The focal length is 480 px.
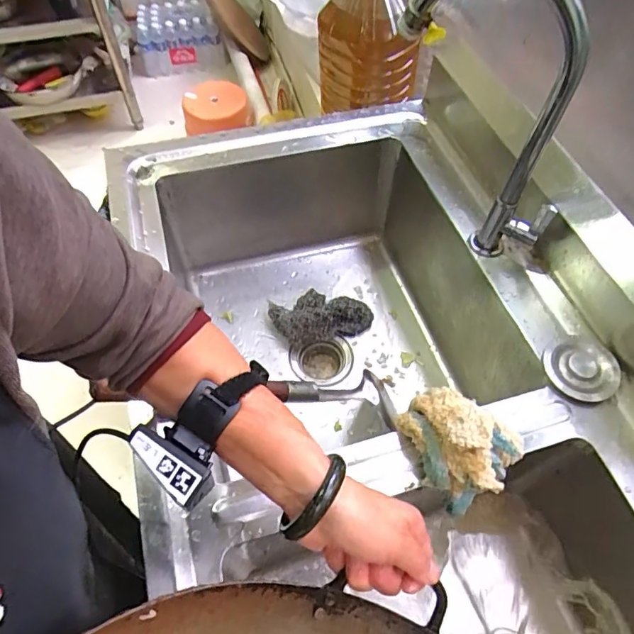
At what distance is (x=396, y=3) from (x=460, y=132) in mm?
682

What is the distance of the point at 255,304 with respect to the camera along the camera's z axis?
91.7 centimetres

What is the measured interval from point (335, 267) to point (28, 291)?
80.1cm

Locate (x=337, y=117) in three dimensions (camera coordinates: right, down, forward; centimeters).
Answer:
(3.8, -36.1, 87.5)

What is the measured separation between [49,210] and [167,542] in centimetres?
35.0

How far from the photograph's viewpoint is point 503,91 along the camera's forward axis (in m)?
0.945

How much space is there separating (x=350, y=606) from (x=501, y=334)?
42.8 cm

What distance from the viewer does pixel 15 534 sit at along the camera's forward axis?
25.2cm

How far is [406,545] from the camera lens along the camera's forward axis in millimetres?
338

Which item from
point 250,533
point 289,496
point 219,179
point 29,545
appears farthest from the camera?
point 219,179

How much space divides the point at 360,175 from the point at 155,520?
68.6 centimetres

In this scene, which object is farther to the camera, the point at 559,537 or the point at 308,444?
the point at 559,537

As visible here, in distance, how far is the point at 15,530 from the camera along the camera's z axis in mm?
251

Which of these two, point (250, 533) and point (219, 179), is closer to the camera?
point (250, 533)

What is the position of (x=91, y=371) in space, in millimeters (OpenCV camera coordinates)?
(-159, 38, 340)

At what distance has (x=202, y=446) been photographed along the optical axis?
0.361 m

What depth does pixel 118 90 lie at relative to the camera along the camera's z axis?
7.680ft

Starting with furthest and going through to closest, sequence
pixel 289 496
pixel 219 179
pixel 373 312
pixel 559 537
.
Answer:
pixel 373 312 > pixel 219 179 > pixel 559 537 > pixel 289 496

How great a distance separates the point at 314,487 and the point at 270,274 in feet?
2.290

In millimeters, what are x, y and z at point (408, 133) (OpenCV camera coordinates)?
(159, -320, 844)

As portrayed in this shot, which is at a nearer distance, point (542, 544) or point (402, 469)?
point (402, 469)

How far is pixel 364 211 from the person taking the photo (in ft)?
3.308

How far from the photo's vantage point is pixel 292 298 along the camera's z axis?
38.09 inches
